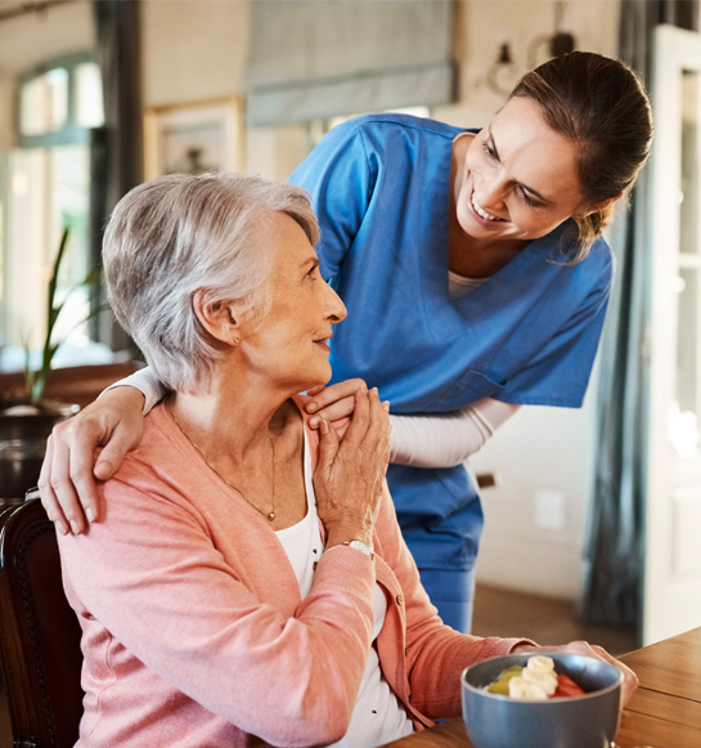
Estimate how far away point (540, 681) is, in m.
0.789
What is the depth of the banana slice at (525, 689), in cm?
77.4
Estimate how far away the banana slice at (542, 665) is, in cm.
82.2
